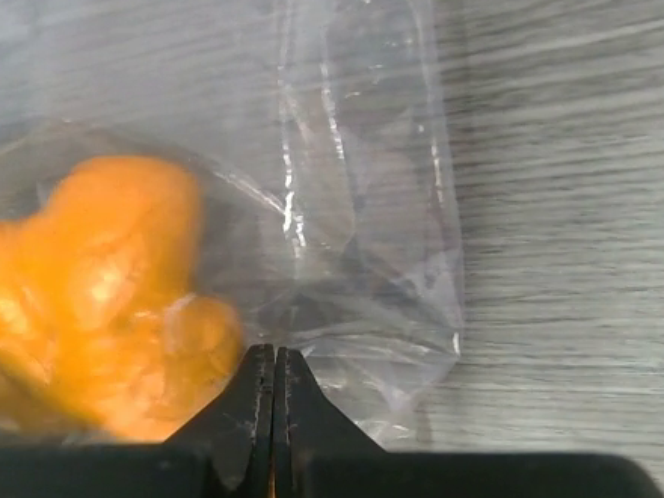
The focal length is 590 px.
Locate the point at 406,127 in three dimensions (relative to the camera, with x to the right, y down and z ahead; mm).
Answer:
(15, -25, 127)

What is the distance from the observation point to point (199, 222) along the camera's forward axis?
0.141 m

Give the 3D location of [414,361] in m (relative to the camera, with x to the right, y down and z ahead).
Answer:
(0.020, 0.027, 0.144)

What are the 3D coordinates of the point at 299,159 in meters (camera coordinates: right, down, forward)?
(-0.008, -0.020, 0.136)

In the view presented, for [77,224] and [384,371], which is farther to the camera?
[384,371]

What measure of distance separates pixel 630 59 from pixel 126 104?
4.33 inches

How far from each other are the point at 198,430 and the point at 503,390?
3.23 inches

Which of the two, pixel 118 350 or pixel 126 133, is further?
pixel 126 133

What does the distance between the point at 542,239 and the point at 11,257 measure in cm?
11.5

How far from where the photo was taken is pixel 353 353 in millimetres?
147

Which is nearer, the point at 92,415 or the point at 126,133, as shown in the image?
the point at 92,415

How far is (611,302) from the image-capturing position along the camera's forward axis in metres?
0.126

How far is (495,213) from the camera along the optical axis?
127 mm

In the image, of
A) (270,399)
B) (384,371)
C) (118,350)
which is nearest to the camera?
(270,399)

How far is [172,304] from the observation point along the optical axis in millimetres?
130

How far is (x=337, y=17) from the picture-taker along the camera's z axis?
12.3cm

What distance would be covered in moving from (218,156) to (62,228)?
0.040 meters

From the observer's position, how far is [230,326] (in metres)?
0.137

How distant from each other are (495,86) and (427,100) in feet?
0.043

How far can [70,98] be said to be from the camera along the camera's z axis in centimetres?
15.1

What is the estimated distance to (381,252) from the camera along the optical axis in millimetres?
137

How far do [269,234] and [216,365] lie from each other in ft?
0.113

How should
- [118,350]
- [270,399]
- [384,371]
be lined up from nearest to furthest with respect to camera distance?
[270,399] < [118,350] < [384,371]
